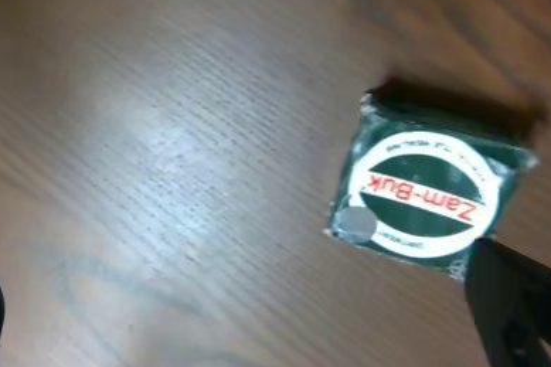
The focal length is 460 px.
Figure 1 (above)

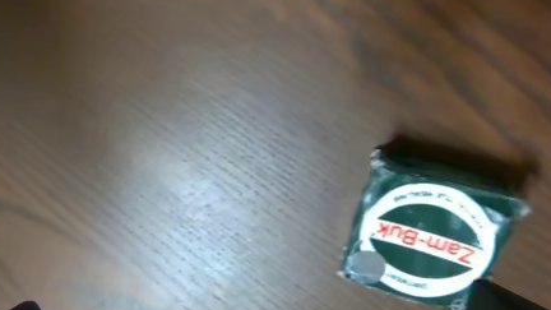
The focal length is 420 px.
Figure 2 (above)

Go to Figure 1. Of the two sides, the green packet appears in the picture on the right.
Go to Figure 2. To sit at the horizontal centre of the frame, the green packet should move left.
